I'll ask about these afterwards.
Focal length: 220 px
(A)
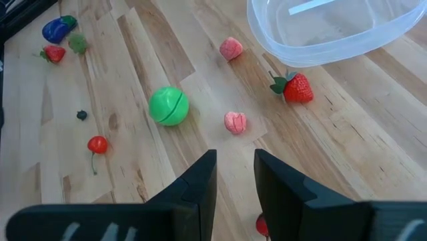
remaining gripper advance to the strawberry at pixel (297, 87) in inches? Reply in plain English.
Looking down the gripper's axis, the fingertips are behind the strawberry at pixel (297, 87) by 5.4in.
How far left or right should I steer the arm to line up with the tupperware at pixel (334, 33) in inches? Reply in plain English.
Relative to the jaws, the side-to-side position of the tupperware at pixel (334, 33) is 5.2in right.
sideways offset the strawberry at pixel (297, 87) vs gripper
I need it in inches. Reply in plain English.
The left/right gap between the gripper fingers and the strawberry at pixel (297, 87) measures 3.0in right.
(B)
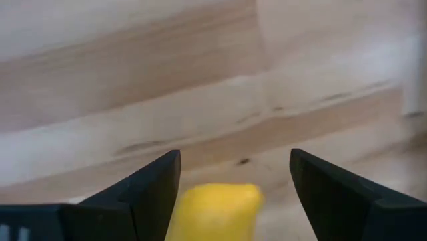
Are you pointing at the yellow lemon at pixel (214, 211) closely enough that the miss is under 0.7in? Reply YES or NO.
NO
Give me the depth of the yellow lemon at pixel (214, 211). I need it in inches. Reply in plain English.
Seen from the camera, the yellow lemon at pixel (214, 211) lies at a depth of 5.1in.
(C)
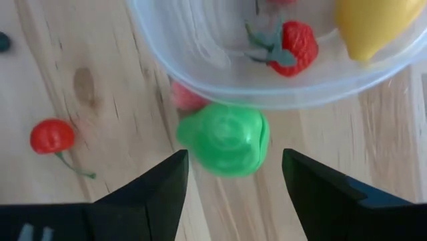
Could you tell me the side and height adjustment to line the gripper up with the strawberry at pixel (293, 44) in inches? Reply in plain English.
Lining up the fingers on the strawberry at pixel (293, 44) means moving them 1.2in right and 2.1in up.
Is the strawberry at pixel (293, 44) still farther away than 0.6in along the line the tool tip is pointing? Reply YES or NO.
YES
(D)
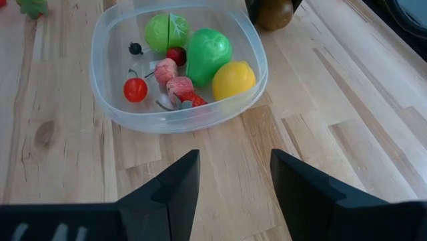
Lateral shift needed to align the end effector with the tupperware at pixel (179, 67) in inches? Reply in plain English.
The lateral shift required before the jaws line up with the tupperware at pixel (179, 67) is 2.2in left.
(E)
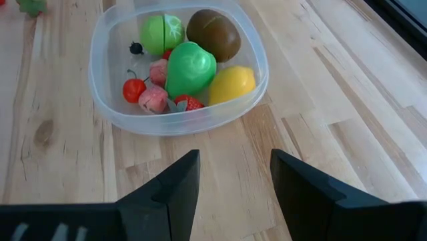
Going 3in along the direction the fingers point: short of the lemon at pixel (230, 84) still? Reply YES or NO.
YES
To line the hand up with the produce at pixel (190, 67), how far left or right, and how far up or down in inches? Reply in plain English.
Centering the claw on the produce at pixel (190, 67) means moving it 1.5in left and 1.2in up.
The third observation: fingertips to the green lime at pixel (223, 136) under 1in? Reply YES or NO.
YES
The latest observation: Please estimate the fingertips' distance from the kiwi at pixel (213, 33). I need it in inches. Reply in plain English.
The distance separating the kiwi at pixel (213, 33) from the fingertips is 6.5in.
